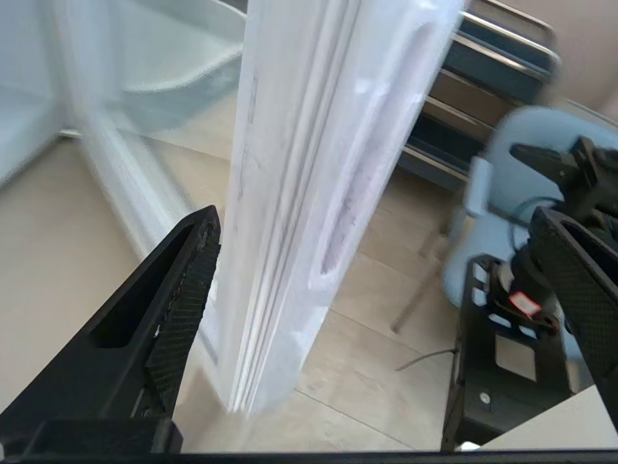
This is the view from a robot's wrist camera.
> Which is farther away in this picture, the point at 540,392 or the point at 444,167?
point at 444,167
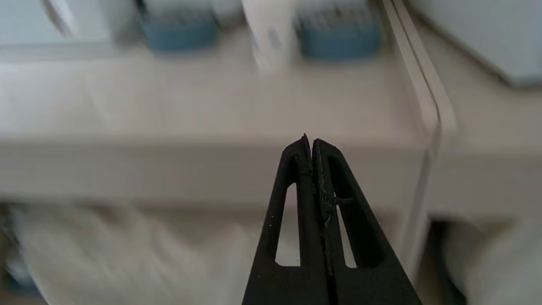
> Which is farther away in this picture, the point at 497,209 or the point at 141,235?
point at 141,235
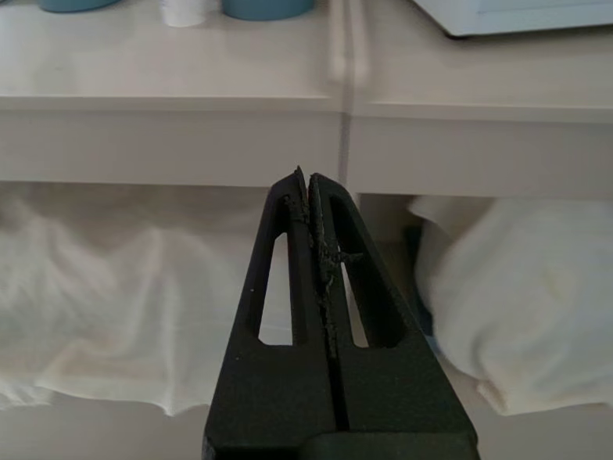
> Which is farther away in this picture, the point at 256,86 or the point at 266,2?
point at 266,2
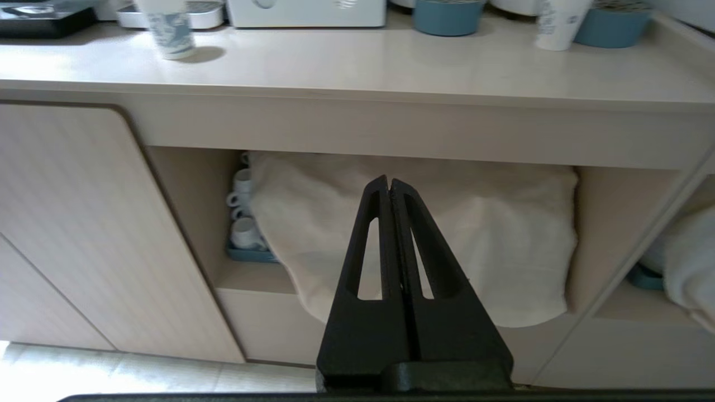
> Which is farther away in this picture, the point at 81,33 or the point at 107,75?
point at 81,33
